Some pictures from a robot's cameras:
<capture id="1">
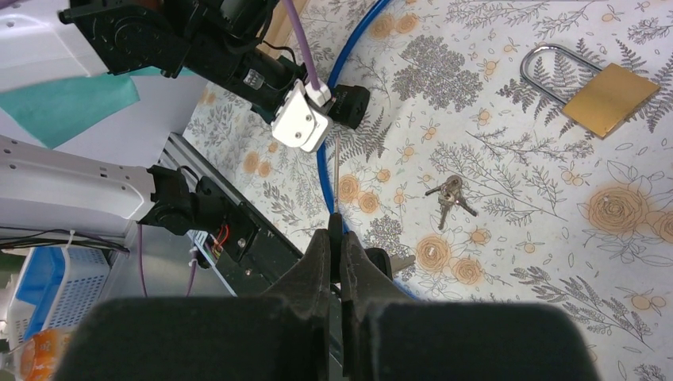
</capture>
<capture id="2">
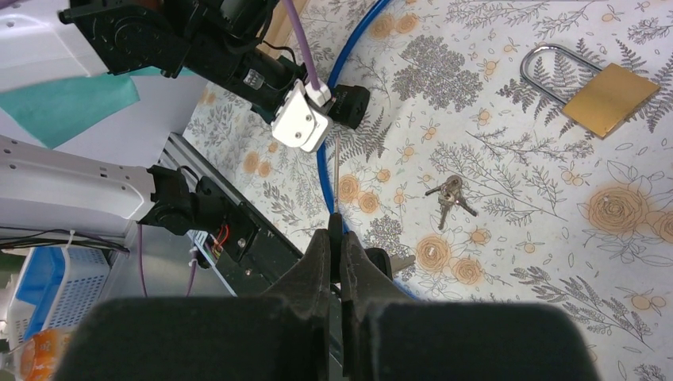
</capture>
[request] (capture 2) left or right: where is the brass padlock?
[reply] right
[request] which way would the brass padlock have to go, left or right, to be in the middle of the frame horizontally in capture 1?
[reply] left
